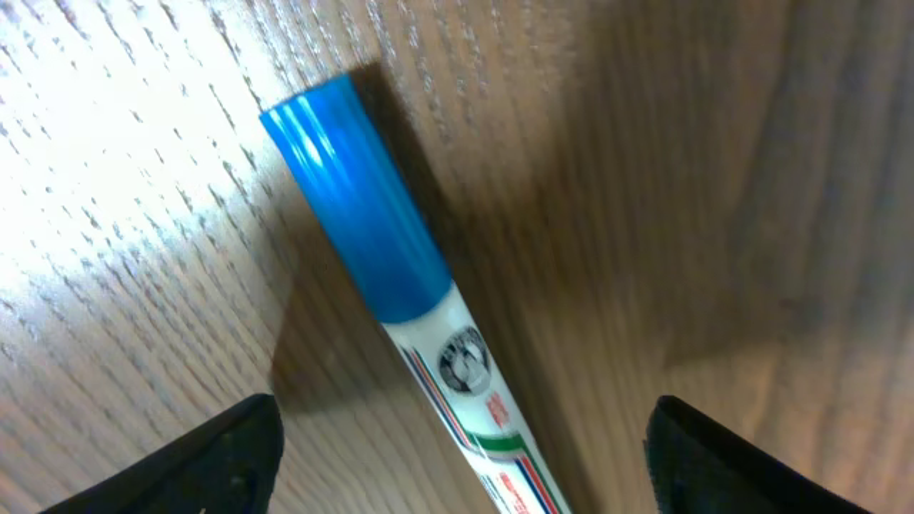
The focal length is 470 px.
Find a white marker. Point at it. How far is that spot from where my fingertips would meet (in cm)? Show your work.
Where the fingertips would meet: at (455, 422), depth: about 9.5 cm
White marker: at (319, 126), depth: about 6.4 cm
Ahead = object depth - fingertip depth = 6.4 - 9.5 = -3.1 cm
Right of the fingertips: about -1.9 cm
Down from the fingertips: about -5.2 cm
Straight-line distance = sqrt(ahead^2 + right^2 + down^2) = sqrt((-3.1)^2 + (-1.9)^2 + (-5.2)^2) = 6.3 cm
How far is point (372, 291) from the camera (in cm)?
7.6
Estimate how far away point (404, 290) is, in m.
0.075
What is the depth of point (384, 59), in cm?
7.3
